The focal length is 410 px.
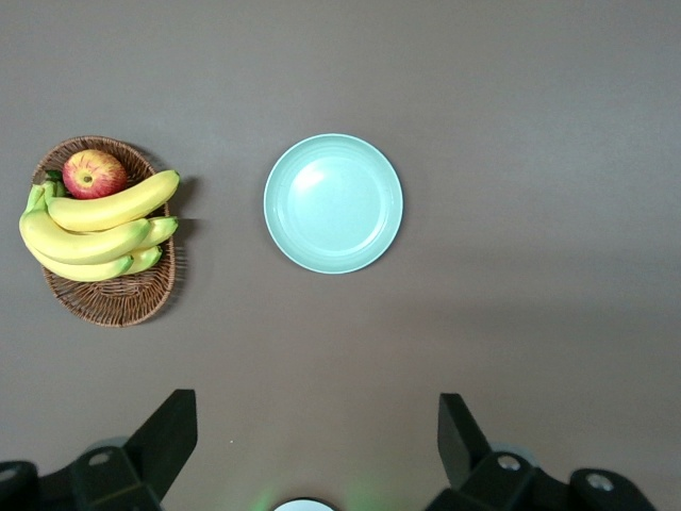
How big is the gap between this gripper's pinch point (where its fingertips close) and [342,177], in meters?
0.48

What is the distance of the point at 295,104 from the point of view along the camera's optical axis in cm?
59.1

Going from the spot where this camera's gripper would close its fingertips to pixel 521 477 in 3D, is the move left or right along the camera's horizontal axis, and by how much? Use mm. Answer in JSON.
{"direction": "right", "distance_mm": 53}

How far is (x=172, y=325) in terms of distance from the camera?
25.69 inches

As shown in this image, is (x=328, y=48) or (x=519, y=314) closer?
(x=328, y=48)

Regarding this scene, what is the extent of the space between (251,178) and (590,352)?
58.6cm

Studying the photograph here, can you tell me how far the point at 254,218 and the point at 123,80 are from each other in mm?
272

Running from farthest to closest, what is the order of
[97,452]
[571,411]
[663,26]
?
[571,411], [663,26], [97,452]

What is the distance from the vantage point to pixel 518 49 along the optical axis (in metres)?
0.57

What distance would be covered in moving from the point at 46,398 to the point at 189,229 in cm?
38.6

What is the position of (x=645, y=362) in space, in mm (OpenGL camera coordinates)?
(472, -160, -640)

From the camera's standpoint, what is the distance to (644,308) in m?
0.62

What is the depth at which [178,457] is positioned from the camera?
5.36 inches

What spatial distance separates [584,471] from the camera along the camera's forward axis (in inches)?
3.93

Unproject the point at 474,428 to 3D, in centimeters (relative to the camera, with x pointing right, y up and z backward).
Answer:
(3.9, -5.1, -12.3)

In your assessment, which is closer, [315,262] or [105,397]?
[315,262]

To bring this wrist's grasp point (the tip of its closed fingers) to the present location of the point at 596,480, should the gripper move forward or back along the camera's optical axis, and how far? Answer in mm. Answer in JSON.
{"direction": "back", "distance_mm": 69}

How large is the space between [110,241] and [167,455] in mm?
481

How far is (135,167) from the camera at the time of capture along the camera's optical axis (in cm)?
58.9

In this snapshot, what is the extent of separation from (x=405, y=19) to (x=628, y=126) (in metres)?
0.35

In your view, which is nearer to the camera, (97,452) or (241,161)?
(97,452)

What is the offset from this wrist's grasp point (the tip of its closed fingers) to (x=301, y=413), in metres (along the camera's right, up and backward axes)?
(-0.058, -0.188, -0.507)

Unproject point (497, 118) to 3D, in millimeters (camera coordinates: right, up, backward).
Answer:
(219, 202, -586)

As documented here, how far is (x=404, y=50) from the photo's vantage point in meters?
0.57

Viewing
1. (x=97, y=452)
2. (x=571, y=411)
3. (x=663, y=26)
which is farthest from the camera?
(x=571, y=411)

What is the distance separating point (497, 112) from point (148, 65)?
1.653ft

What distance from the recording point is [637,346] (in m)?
0.64
